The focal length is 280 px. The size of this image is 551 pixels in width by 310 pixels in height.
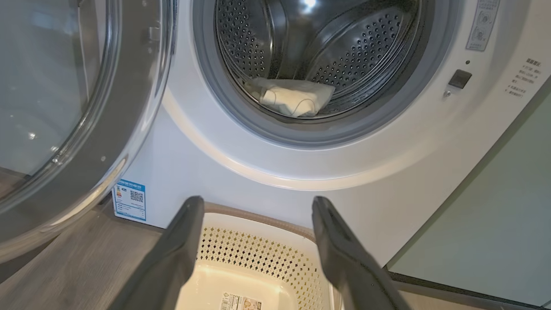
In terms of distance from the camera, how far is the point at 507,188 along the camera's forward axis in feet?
1.43

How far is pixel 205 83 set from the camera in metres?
0.40

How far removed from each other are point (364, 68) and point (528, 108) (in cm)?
38.6

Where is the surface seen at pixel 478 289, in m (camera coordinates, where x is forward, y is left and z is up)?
(0.591, -0.431, -0.284)

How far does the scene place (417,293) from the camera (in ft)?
2.14

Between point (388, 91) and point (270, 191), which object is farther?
point (270, 191)

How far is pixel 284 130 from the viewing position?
0.44 metres

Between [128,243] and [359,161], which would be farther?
[128,243]

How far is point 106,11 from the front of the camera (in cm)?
24.0

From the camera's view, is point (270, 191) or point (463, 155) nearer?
point (463, 155)

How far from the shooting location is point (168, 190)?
51.2 centimetres

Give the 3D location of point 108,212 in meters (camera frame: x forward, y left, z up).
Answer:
(0.612, 0.381, -0.132)

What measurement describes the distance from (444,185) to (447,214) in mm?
67

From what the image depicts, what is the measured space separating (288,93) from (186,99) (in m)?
0.17

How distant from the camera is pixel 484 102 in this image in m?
0.36

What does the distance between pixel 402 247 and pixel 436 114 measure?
10.82 inches

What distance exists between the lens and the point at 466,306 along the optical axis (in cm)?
66.2

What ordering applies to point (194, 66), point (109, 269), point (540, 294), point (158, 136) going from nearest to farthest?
point (194, 66) → point (158, 136) → point (109, 269) → point (540, 294)

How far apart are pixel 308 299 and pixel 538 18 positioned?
20.13 inches

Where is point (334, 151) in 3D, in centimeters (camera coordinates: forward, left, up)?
(44.8, -9.2, 0.4)

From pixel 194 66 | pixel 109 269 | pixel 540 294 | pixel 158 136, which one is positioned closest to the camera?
pixel 194 66

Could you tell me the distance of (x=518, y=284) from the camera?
57.3 centimetres

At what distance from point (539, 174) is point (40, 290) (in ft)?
2.73
